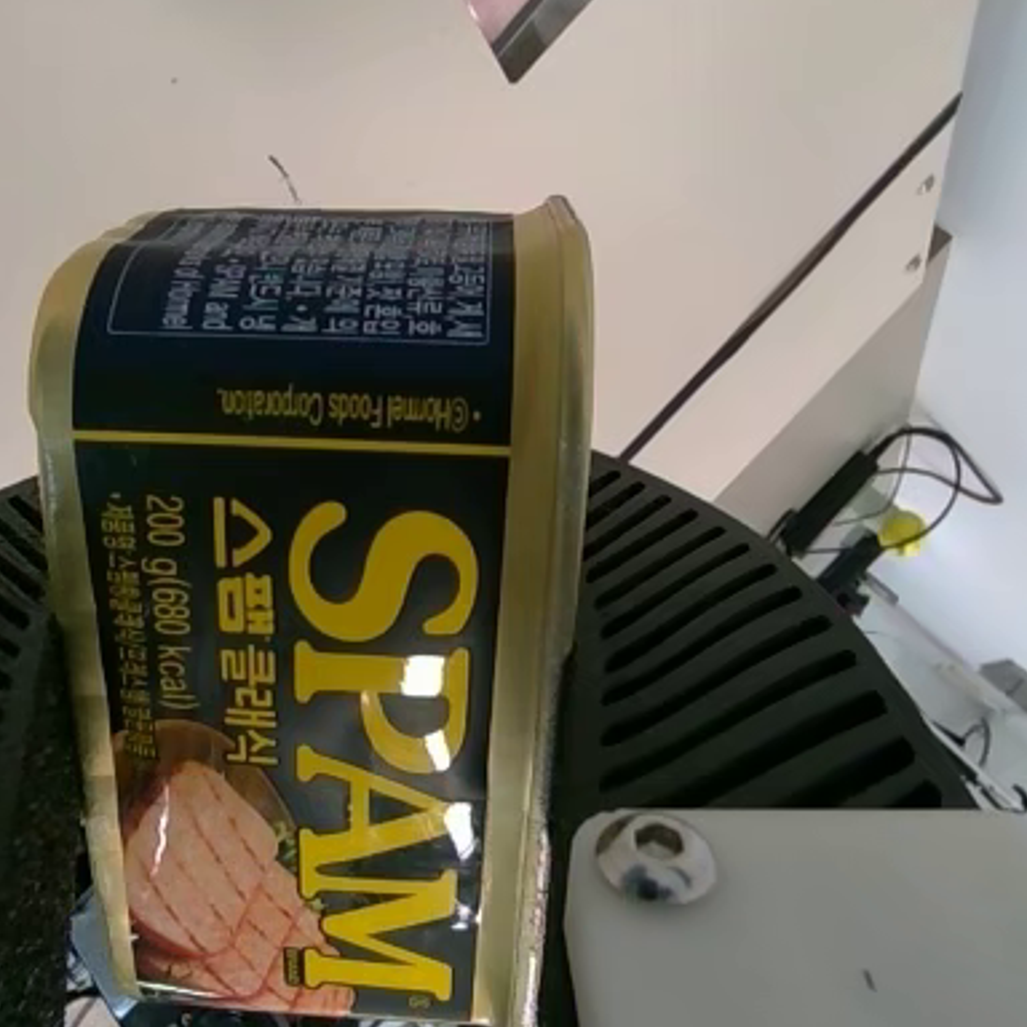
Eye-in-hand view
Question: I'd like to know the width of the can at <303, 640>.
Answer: 0.045 metres

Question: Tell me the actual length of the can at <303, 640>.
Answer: 0.087 metres

